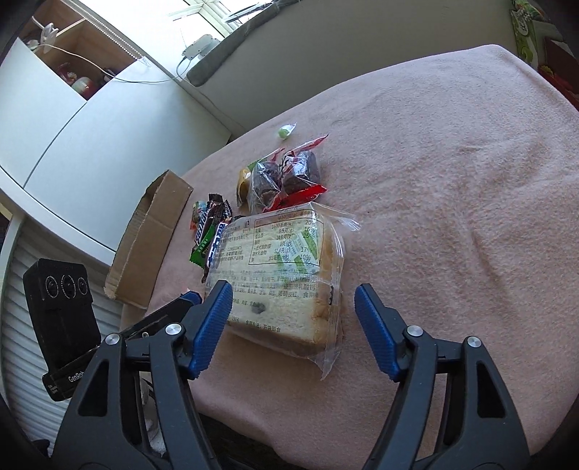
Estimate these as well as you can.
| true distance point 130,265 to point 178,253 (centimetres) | 8.8 |
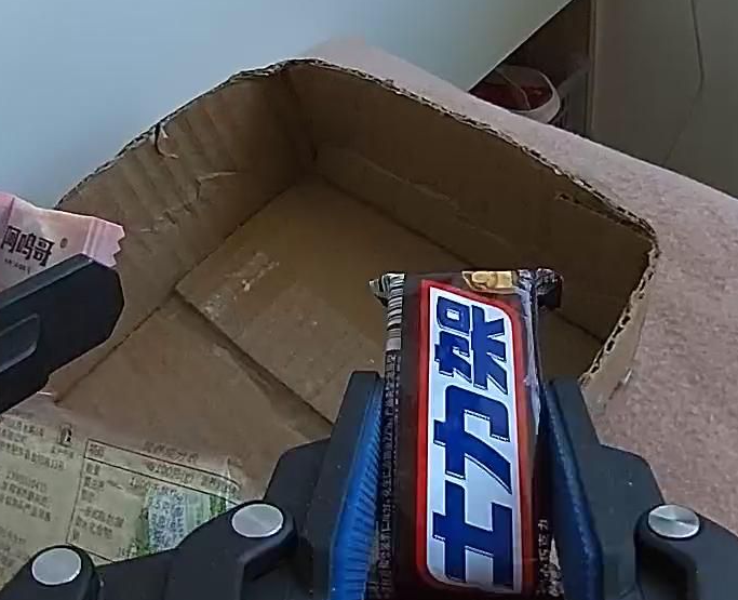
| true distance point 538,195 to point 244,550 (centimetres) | 14.2 |
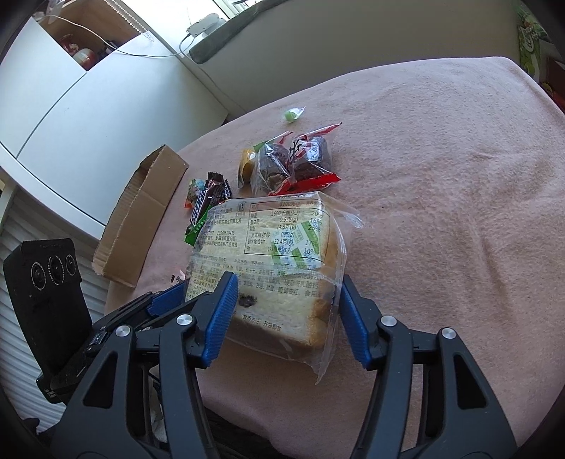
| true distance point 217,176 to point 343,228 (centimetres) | 16.9 |
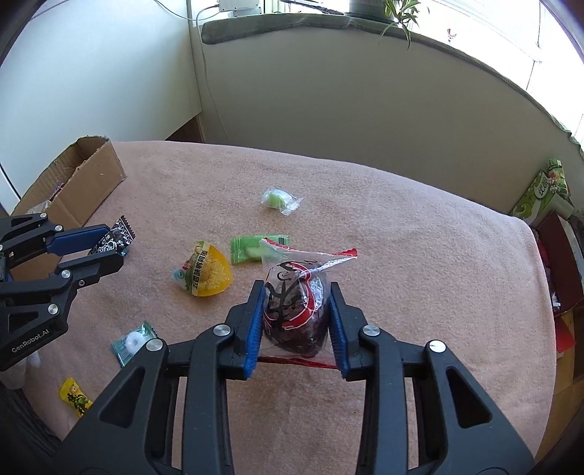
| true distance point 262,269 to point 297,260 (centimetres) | 6.0 |
